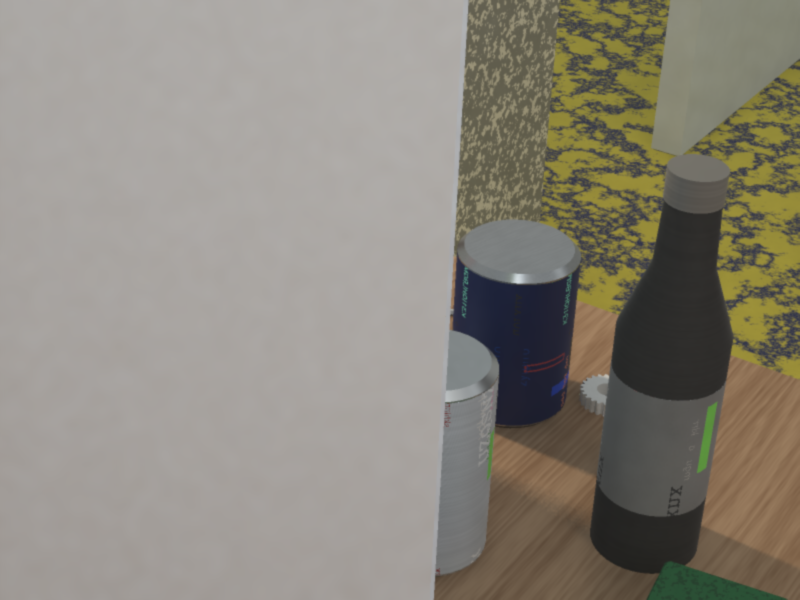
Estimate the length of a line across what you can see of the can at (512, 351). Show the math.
Real span ≈ 12.7 cm
Endpoints: (508, 427), (521, 220)
Span in the image = √((521 - 508)² + (427 - 220)²) = 207 px
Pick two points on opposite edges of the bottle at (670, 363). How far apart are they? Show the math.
Real span ≈ 5.8 cm
Endpoints: (612, 354), (726, 373)
Span in the image = √((726 - 612)² + (373 - 354)²) = 116 px
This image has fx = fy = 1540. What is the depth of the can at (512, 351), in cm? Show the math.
Depth = focal length × real span / span in the image = 1540 × 12.7 / 207 = 94.5 cm
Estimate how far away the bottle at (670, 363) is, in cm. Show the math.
Depth = focal length × real span / span in the image = 1540 × 5.8 / 116 = 77.0 cm
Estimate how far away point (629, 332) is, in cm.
77.8
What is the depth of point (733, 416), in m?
0.966
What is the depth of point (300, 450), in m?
0.571
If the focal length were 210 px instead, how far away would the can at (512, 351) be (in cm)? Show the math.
Depth = focal length × real span / span in the image = 210 × 12.7 / 207 = 12.9 cm
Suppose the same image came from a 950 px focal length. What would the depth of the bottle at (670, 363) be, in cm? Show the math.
Depth = focal length × real span / span in the image = 950 × 5.8 / 116 = 47.5 cm
